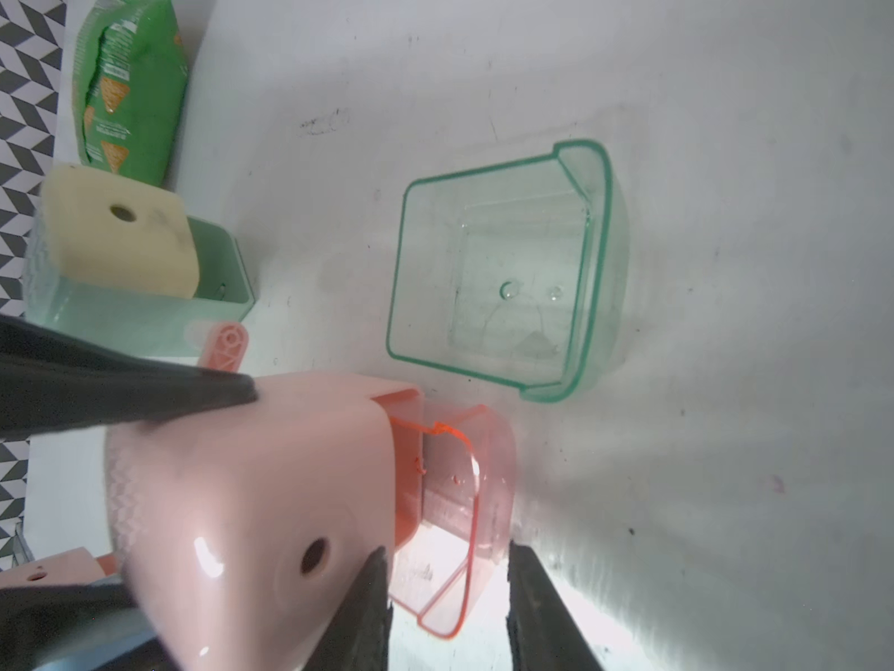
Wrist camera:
The green packet at pixel (128, 75) lies roughly 31.8 centimetres from the fingertips.
